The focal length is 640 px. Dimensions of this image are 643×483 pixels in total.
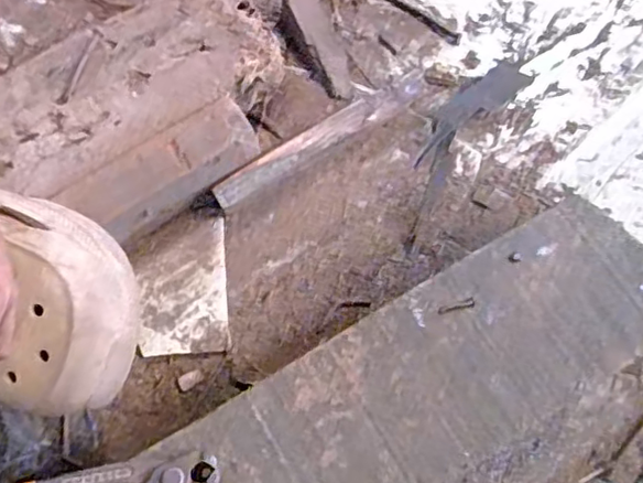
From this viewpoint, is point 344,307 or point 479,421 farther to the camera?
point 344,307

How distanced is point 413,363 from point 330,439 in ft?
0.231

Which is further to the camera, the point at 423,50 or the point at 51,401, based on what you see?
the point at 423,50

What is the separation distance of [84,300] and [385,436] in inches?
7.87

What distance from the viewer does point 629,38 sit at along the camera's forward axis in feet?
1.862

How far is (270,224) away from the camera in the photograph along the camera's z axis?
0.511 m

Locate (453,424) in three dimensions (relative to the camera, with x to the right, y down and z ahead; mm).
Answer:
(81, 112, 396)

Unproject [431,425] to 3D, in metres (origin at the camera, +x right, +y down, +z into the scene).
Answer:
(0.068, 0.113, 0.397)

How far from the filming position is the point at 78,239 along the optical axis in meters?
0.411

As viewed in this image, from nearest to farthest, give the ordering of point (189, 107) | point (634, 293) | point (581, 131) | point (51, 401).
point (51, 401) → point (634, 293) → point (189, 107) → point (581, 131)

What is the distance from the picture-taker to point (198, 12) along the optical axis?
19.77 inches

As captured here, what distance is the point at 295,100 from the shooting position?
542 mm

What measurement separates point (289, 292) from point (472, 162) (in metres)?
0.185

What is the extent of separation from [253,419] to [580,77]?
1.299ft

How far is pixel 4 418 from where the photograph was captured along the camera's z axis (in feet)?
1.558

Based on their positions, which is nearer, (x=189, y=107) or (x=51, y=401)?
(x=51, y=401)

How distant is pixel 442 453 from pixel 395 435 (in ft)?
0.097

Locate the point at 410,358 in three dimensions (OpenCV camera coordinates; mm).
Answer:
(57, 75, 411)

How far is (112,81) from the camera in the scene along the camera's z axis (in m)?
0.486

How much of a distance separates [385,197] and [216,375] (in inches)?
7.55

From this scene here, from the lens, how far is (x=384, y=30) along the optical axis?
1.845 ft

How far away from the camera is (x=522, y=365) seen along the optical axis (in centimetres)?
40.7

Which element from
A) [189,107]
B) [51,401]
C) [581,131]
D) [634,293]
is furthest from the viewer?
[581,131]
